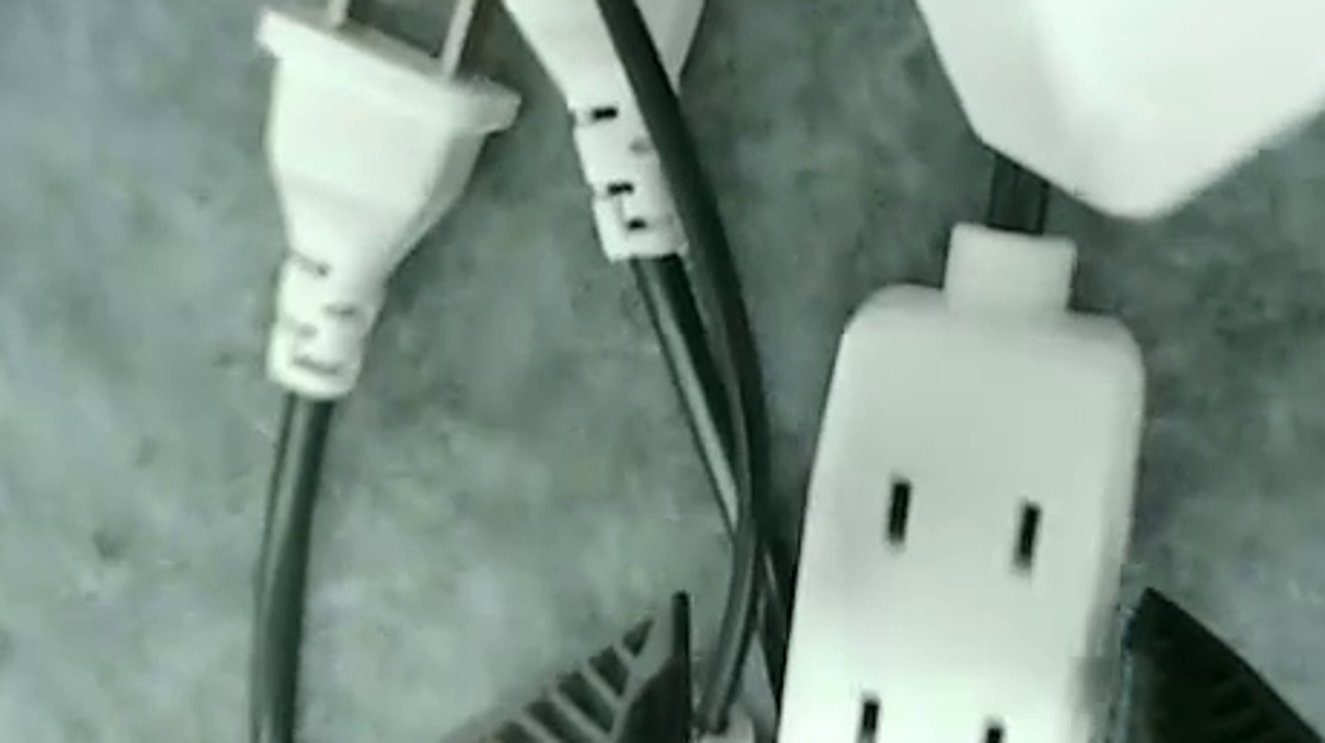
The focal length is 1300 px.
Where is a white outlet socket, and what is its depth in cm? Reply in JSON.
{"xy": [960, 571], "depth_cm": 11.9}
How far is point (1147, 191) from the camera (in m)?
0.09
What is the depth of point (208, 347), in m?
0.15
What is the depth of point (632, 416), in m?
0.14
